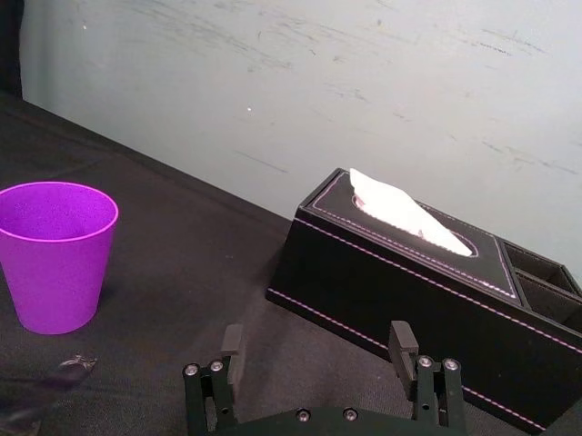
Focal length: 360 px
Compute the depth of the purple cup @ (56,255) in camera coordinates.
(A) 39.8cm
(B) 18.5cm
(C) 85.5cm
B
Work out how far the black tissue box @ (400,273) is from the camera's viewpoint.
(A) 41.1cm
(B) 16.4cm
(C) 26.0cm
C
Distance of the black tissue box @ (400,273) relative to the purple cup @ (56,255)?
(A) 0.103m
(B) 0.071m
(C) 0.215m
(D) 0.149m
C
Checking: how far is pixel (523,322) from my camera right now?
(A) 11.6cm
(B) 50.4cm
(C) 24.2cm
C
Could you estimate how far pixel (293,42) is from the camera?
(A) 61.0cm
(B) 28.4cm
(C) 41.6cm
A
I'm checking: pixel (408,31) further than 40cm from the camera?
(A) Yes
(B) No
A
